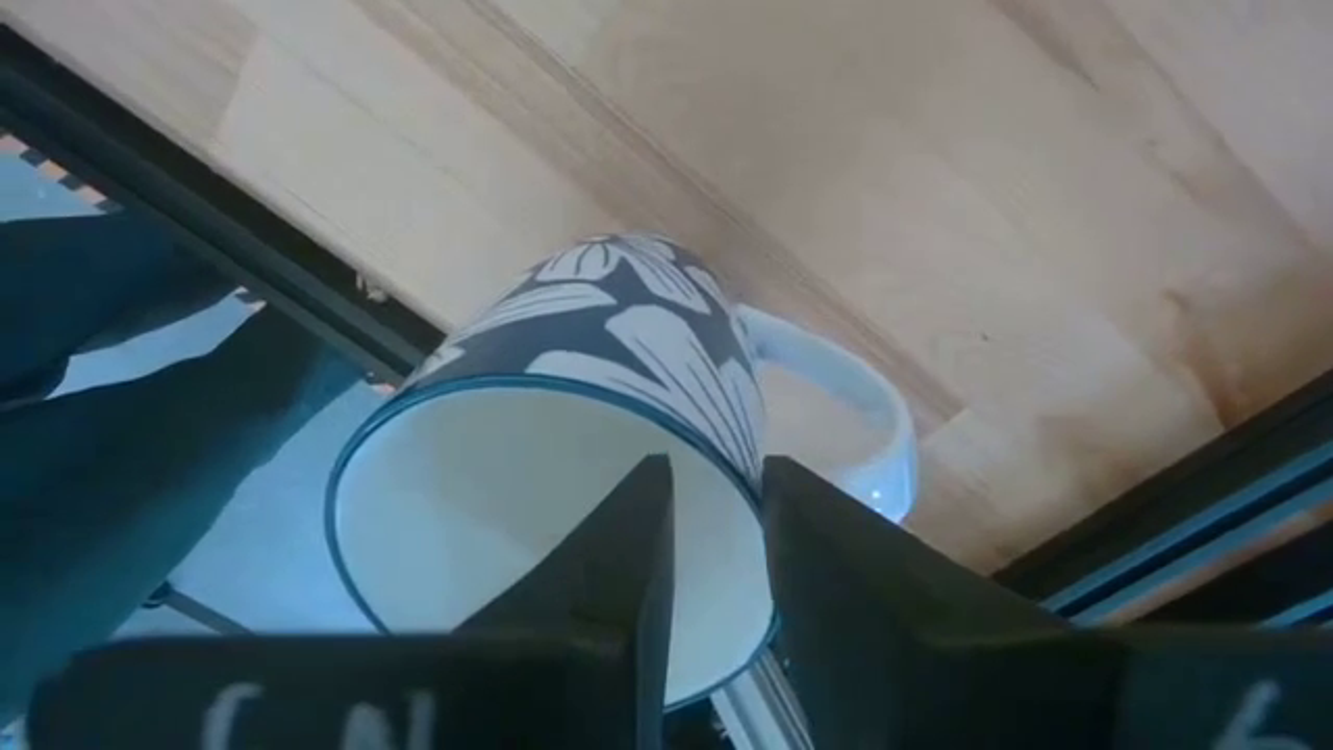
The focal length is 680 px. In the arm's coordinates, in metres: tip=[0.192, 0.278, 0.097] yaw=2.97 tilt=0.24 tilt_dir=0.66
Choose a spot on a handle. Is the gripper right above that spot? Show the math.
Handle: at (877, 482)
Spot straight below the gripper: (732, 470)
Offset right in the image ≈ 0.028 m
Offset up in the image ≈ -0.016 m
Image right, in the arm's axes = (cos(yaw), sin(yaw)) = (cos(2.97), sin(2.97)) = (-0.985, 0.171)
Image up, in the arm's axes = (-sin(yaw), cos(yaw)) = (-0.171, -0.985)
Move = offset right × image right + offset up × image up = 0.028 × (-0.985, 0.171) + (-0.016) × (-0.171, -0.985) = (-0.025, 0.021) m
Target = tip + move = (0.192, 0.278) + (-0.025, 0.021) = (0.167, 0.299) m
Distance to move = √((-0.025)² + 0.021²) = 0.033 m
Lined up (within 0.02 m)? 0.033 ≥ 0.02, so no
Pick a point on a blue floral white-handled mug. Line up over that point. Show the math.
Blue floral white-handled mug: at (594, 376)
Spot straight below the gripper: (732, 470)
Offset right in the image ≈ -0.023 m
Offset up in the image ≈ 0.016 m
Image right, in the arm's axes = (cos(yaw), sin(yaw)) = (cos(2.97), sin(2.97)) = (-0.985, 0.171)
Image up, in the arm's axes = (-sin(yaw), cos(yaw)) = (-0.171, -0.985)
Move = offset right × image right + offset up × image up = -0.023 × (-0.985, 0.171) + 0.016 × (-0.171, -0.985) = (0.020, -0.020) m
Target = tip + move = (0.192, 0.278) + (0.020, -0.020) = (0.212, 0.258) m
Distance to move = √(0.020² + (-0.020)²) = 0.028 m
Lined up to begin with (within 0.02 m)? 0.028 ≥ 0.02, so no
